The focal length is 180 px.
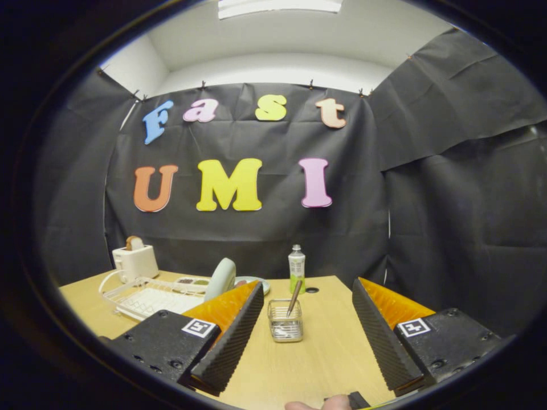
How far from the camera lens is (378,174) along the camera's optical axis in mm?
944

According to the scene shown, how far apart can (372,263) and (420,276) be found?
1.023ft

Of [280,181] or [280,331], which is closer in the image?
[280,331]

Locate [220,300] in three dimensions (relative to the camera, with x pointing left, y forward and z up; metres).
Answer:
(0.041, 0.109, -0.076)

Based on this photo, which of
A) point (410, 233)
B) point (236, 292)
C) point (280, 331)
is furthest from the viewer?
point (410, 233)

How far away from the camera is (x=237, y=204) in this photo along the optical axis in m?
0.955

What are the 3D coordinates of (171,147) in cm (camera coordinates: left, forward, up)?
(65.1, 94.7, 40.0)

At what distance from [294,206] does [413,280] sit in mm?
768

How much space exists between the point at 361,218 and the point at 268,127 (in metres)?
0.822

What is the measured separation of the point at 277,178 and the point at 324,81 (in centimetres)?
99.1

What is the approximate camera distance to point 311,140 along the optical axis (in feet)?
3.315

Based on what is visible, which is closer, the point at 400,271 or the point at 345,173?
the point at 400,271

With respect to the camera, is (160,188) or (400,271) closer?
(400,271)

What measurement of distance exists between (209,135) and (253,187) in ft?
1.537

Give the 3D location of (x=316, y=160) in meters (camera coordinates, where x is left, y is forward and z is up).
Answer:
(-0.233, 0.982, 0.285)

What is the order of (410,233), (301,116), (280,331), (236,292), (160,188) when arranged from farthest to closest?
(301,116) > (160,188) > (410,233) > (280,331) > (236,292)

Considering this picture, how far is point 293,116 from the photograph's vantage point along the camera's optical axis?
1.033 m

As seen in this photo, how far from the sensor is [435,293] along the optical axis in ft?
1.494

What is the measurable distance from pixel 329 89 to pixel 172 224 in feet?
4.759

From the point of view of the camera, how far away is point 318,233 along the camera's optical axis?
0.934 metres

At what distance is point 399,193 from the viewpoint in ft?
2.659

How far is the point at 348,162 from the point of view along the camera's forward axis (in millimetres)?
971

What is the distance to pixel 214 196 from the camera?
0.955 meters
